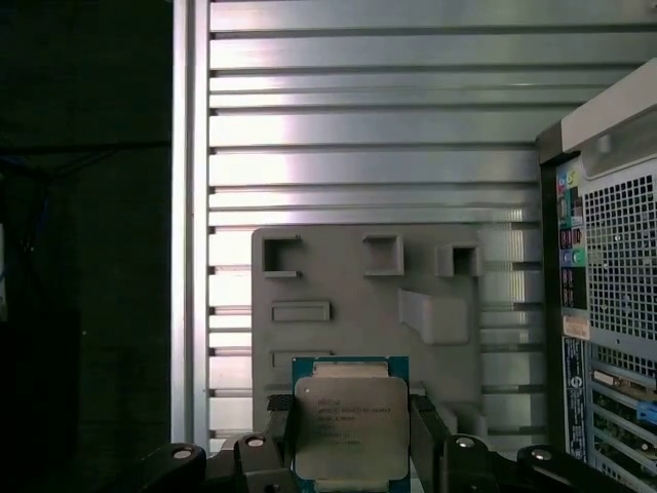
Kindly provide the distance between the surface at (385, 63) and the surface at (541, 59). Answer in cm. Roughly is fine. 16 cm.
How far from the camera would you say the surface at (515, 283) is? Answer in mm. 396 mm.
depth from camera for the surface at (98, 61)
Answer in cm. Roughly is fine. 126 cm.
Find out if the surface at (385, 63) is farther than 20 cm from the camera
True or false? True.
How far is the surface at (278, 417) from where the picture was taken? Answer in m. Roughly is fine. 0.13 m.
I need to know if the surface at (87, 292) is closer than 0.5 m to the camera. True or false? False.
